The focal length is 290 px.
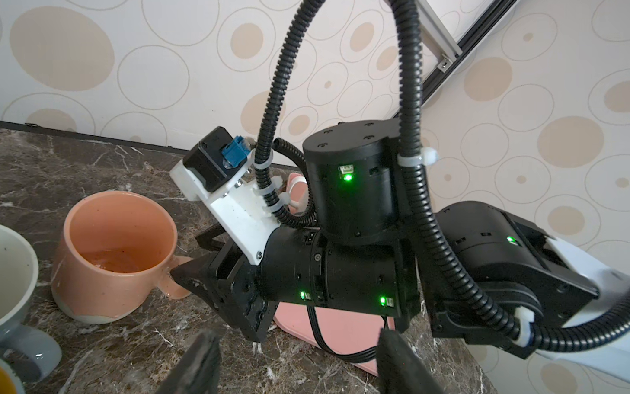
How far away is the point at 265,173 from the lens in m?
0.201

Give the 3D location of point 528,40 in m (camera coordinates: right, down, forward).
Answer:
(0.502, -0.349, 0.701)

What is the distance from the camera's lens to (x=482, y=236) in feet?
0.627

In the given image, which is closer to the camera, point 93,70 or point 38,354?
point 38,354

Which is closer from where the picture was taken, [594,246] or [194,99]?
[194,99]

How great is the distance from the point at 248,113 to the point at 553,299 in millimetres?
536

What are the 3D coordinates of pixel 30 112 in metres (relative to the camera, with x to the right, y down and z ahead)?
(-0.390, -0.109, 0.368)

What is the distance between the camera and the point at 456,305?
0.181 m

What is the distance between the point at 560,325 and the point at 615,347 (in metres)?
0.042

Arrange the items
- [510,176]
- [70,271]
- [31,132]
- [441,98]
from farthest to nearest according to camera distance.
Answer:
[441,98], [510,176], [31,132], [70,271]

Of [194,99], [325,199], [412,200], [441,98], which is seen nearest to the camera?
[412,200]

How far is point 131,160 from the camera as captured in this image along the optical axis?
427mm

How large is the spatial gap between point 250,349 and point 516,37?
85.7cm

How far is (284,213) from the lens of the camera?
220 millimetres

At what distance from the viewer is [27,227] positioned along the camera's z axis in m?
0.287

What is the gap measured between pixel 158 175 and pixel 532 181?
787 millimetres

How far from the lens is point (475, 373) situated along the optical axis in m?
0.655

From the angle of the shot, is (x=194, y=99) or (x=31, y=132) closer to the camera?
(x=31, y=132)

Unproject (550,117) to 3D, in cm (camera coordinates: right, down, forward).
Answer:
(52.4, -16.8, 67.5)

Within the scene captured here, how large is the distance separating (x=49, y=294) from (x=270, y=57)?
443 millimetres

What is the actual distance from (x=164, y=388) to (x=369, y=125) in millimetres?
171

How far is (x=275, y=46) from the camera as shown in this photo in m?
0.505

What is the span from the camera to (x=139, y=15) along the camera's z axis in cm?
36.2
